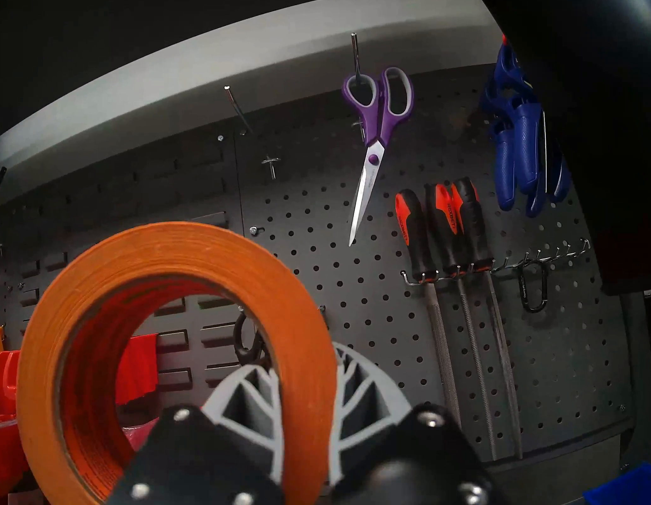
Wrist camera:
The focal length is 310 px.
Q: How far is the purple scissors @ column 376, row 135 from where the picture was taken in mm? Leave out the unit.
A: 312
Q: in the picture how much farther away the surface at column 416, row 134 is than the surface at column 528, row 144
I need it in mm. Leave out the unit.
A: 129
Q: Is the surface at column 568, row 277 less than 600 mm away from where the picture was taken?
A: Yes.
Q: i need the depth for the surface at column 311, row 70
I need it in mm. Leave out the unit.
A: 576
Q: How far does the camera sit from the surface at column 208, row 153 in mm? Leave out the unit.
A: 435
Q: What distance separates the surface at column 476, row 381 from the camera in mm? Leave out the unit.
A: 326
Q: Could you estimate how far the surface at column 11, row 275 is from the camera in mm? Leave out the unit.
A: 446
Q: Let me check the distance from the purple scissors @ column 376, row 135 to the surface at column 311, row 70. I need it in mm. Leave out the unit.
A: 360
